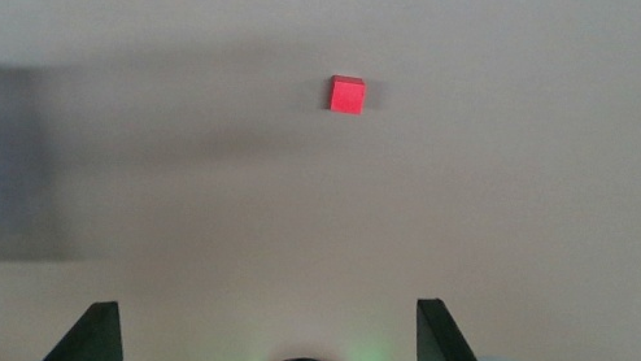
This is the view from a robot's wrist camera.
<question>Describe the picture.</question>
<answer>A small red cube sits on a plain light grey surface, with two dark gripper fingers at the bottom edge and a soft shadow on the left.</answer>
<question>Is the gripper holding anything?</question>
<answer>No, it's empty.</answer>
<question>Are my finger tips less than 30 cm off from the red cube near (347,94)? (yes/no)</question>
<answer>No</answer>
